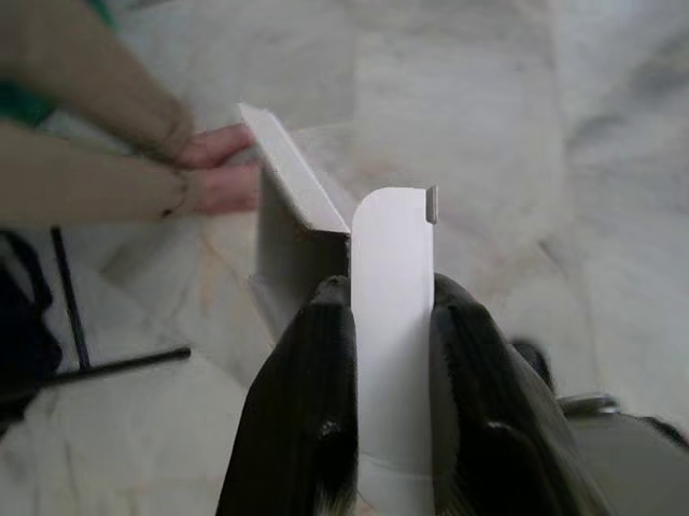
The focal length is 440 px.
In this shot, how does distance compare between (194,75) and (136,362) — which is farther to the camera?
(194,75)

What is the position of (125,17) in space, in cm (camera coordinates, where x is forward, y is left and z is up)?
(99.6, 50.8, 54.1)

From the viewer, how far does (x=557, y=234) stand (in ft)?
2.121

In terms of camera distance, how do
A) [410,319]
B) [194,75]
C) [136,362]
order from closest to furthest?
1. [410,319]
2. [136,362]
3. [194,75]

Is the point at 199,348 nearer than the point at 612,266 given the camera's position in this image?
No

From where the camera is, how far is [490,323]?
2.88 inches

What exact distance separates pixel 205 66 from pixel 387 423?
0.973 m

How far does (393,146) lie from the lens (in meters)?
0.753

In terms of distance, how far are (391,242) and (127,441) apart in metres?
0.950

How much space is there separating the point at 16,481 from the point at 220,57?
97.0 cm

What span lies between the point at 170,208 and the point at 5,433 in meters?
0.681

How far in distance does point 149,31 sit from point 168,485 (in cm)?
94.8

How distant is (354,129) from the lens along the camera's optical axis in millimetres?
785

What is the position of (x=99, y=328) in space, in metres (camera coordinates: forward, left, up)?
(0.886, 0.506, -0.152)

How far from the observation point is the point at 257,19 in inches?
35.11

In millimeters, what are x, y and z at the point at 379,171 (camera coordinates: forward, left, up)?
(748, -54, 142)

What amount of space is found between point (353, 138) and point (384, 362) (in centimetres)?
73.6

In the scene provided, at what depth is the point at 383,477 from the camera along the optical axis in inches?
3.02

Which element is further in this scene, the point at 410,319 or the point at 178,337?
the point at 178,337

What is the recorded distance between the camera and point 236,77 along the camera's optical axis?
2.881ft

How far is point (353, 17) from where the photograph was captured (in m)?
0.843

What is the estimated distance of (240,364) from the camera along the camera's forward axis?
0.791 meters

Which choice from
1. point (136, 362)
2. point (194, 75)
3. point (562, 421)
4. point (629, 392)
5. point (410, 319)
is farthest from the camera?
point (194, 75)
